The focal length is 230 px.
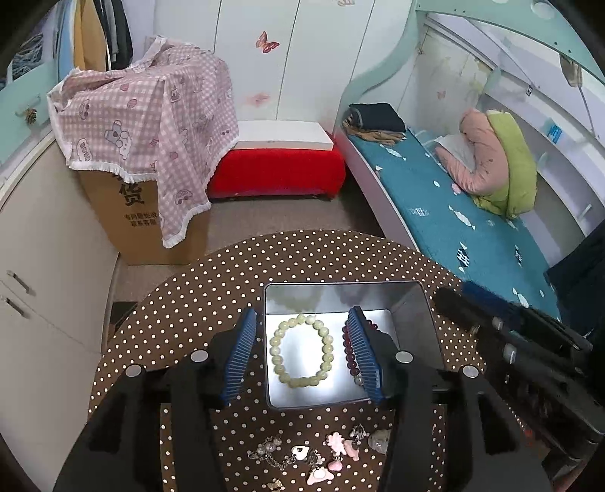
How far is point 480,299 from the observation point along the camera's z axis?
13.3 centimetres

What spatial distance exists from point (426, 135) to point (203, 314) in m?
1.722

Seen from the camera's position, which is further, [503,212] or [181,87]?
[503,212]

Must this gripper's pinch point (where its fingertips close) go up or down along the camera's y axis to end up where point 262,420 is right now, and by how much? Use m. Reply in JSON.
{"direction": "down", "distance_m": 0.112}

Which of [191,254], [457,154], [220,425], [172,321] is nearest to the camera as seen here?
[220,425]

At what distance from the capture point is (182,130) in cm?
55.8

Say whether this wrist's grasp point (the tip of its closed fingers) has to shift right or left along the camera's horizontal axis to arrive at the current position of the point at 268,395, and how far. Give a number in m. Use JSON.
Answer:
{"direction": "left", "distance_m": 0.023}

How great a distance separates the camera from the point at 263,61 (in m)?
0.946

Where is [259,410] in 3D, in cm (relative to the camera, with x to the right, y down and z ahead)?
(-4.0, 13.9, 17.3)

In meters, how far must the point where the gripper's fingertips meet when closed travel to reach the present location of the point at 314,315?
0.106

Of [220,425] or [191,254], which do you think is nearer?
[220,425]

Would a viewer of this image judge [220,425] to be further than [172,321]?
No

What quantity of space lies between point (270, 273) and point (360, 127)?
1.168 meters

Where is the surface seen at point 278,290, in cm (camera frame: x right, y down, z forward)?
(-2.0, 2.8, 18.1)

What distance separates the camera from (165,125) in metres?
0.474

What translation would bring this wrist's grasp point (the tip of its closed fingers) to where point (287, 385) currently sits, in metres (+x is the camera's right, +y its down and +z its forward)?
(-0.015, 0.084, 0.058)

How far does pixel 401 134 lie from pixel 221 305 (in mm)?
1415

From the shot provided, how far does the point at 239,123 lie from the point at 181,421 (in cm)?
142.9

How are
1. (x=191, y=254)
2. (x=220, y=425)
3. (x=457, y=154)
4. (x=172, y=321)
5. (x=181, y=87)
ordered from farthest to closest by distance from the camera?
(x=457, y=154)
(x=191, y=254)
(x=181, y=87)
(x=172, y=321)
(x=220, y=425)

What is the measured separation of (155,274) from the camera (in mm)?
972

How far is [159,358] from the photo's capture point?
180 millimetres

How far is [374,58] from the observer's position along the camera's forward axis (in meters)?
0.990

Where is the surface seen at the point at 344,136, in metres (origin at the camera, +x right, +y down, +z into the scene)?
(0.242, -0.709, 1.271)

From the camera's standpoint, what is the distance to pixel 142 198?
2.263 ft

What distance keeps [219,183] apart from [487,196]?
59.04 inches

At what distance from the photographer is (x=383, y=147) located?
45.80 inches

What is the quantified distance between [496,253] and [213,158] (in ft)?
4.563
